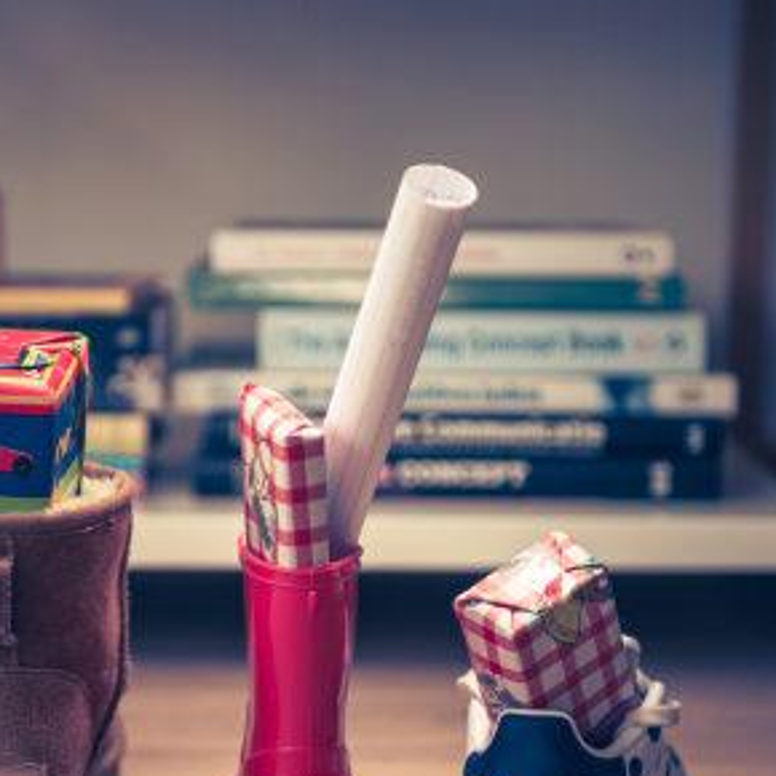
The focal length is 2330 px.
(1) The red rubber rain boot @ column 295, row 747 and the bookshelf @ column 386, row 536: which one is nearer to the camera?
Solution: the red rubber rain boot
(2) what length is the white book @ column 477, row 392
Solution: ~31 centimeters
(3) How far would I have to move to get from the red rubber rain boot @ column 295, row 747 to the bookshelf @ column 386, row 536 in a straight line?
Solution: ~31 centimeters
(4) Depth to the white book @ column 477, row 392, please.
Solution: ~130 centimeters
